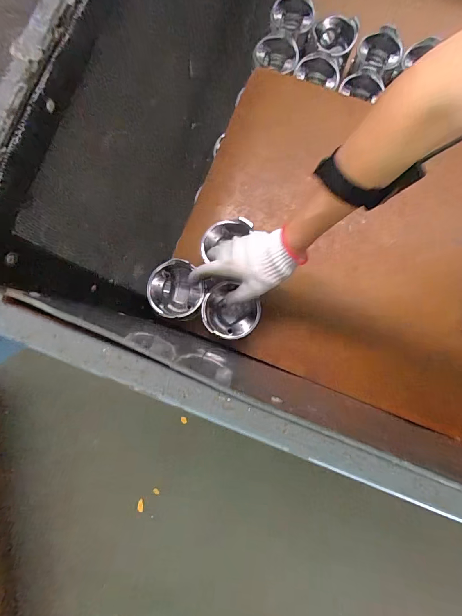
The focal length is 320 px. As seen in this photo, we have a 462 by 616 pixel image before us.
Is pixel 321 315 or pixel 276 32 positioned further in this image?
pixel 276 32

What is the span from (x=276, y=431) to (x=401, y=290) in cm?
48.9

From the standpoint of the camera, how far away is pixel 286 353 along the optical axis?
56.1 centimetres

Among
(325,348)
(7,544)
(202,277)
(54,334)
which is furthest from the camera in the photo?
(7,544)

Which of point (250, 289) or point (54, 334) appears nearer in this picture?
point (54, 334)

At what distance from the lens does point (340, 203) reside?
1.126 feet

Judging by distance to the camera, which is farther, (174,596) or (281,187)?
(174,596)

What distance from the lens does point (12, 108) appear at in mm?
214

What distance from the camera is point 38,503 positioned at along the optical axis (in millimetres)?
806

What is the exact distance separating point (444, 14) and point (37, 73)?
106.6 centimetres

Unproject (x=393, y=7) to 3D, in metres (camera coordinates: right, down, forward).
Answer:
(0.398, -0.735, 0.794)

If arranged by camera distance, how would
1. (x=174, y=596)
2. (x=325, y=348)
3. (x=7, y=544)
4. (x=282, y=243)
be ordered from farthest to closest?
(x=174, y=596) → (x=7, y=544) → (x=325, y=348) → (x=282, y=243)

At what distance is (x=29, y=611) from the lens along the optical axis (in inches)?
29.61

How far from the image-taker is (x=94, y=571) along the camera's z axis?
81.4cm

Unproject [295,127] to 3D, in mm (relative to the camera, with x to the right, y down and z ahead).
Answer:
(117, -326, 587)

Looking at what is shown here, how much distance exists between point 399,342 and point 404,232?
0.194m

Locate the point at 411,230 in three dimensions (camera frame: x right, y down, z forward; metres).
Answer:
(0.318, -0.137, 0.572)

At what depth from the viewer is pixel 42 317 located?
0.652 ft

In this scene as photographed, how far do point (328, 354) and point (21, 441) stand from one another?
779 millimetres

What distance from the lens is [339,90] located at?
2.030 feet

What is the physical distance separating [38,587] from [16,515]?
17.4cm

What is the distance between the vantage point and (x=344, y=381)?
560mm

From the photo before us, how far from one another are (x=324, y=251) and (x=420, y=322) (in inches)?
8.32
